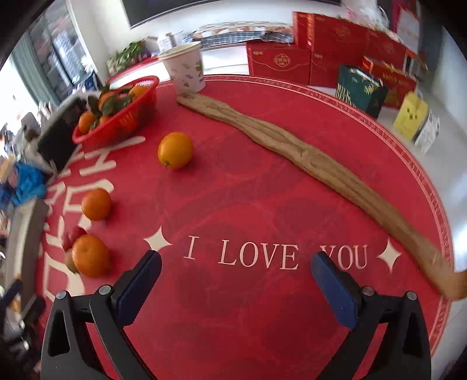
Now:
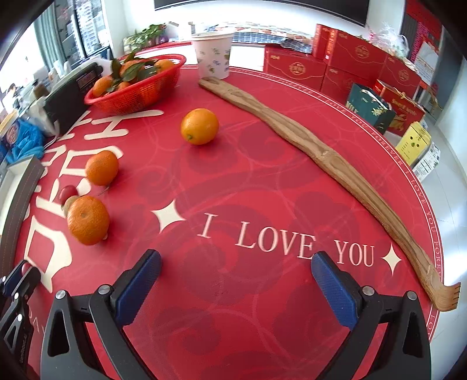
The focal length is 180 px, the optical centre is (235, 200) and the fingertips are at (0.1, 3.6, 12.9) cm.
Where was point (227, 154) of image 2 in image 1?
[205, 172]
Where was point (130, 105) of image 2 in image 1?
[113, 137]
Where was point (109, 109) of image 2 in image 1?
[96, 144]
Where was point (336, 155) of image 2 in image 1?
[318, 153]
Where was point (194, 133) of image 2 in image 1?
[169, 159]
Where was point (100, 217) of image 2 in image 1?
[100, 250]
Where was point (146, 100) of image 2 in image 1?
[128, 129]
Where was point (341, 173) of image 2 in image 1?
[324, 172]
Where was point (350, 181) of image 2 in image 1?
[334, 179]
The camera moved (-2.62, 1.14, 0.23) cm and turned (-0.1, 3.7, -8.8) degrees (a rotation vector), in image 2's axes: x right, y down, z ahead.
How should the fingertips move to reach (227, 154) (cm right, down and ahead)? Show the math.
Same point in image 1: (205, 172)
Lens distortion: small
Corrected for the turn = (205, 172) rotated by (0.1, -3.7, 8.8) degrees = (198, 166)
Shift in x = 198 - 227 = -29 px
Pixels from centre = 198 - 235 = -37 px
Depth = (focal length * move right - pixels from centre * move ahead) / shift = (180 * (-2.62) - (-37) * 0.23) / (-29) = (-471.6 - (-8.51)) / (-29) = -463.09 / (-29) = 16.0 cm
Right of the camera = (x - centre x) * depth / focal length = (227 - 235) * 16.0 / 180 = -0.7 cm
Down from the camera = (y - centre y) * depth / focal length = (154 - 200) * 16.0 / 180 = -4.1 cm
Offset = (right, down, depth) - fingertips = (-0.7, -4.1, 16.0) - (0.1, 3.6, 12.9) = (-0.8, -7.7, 3.1) cm
Between the fingers? no
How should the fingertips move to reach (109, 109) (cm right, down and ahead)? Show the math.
Same point in image 1: (96, 144)
Lens distortion: too large to triangulate
Depth by eye ≈ 17.8 cm
Right of the camera ≈ -17.1 cm
Down from the camera ≈ -12.3 cm
Offset = (right, down, depth) - fingertips = (-17.1, -12.3, 17.8) - (0.1, 3.6, 12.9) = (-17.2, -15.9, 4.9) cm
Between the fingers? no
